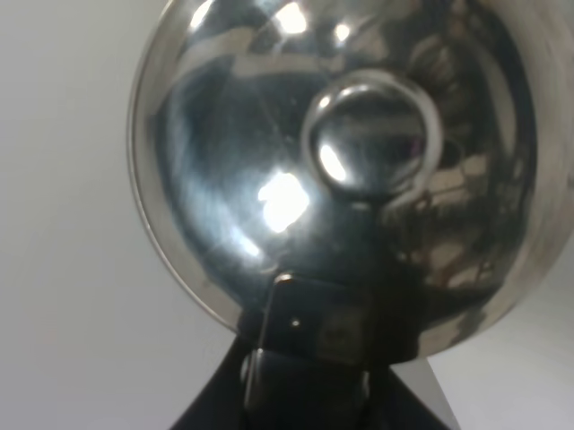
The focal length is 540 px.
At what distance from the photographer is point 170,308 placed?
0.259 m

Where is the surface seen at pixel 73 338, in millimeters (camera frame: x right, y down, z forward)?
(-107, 59, 269)

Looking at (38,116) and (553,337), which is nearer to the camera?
(553,337)

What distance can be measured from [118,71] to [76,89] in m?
0.024

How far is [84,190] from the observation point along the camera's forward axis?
10.76 inches

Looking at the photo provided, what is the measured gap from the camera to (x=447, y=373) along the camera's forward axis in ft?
0.821

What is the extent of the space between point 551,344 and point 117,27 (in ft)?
0.804

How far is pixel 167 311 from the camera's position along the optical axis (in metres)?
0.260

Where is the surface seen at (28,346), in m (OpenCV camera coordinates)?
(-0.131, 0.063, 0.272)

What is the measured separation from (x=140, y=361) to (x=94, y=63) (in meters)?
0.150

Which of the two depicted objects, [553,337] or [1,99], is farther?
[1,99]

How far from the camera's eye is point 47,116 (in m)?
0.280

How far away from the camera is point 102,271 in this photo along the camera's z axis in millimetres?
268

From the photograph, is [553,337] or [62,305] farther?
[62,305]

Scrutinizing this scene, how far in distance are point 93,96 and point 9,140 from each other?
0.050 metres

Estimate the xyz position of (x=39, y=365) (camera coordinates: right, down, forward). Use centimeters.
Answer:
(-12.4, 7.2, 27.0)

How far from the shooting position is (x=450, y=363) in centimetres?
24.6

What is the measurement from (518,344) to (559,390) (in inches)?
0.83

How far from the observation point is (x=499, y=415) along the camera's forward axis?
23.3 centimetres

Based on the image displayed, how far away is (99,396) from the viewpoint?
0.263m
